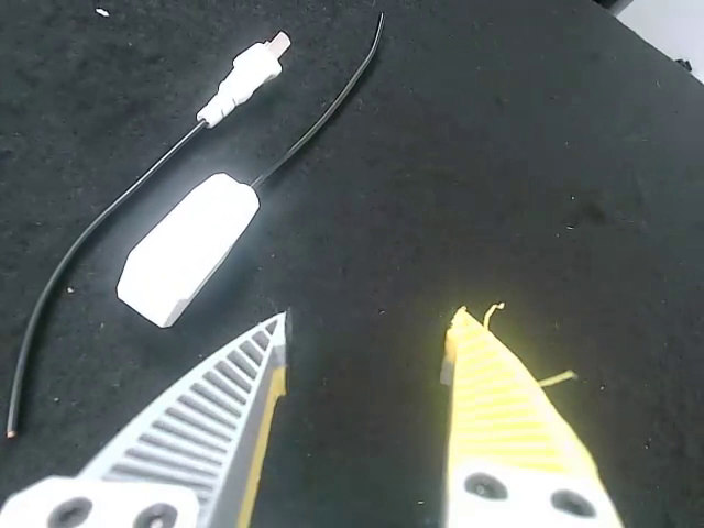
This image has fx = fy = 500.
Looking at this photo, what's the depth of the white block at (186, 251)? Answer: 6.0 inches
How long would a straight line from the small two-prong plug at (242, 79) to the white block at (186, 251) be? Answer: 3.4 inches
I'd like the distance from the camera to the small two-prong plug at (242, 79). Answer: 8.0 inches
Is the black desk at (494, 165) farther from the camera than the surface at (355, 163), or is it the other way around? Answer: the black desk at (494, 165)
